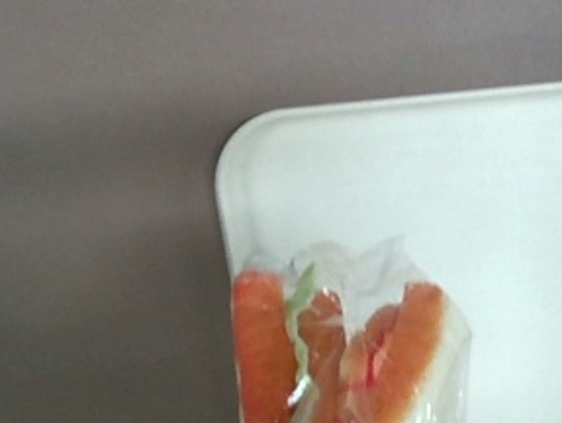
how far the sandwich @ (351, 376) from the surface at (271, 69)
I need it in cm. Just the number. 21
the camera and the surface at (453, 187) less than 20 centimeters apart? Nope
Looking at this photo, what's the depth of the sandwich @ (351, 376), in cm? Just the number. 15
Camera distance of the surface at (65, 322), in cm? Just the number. 38
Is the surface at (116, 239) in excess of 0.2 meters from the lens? Yep
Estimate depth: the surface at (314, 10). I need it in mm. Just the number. 335
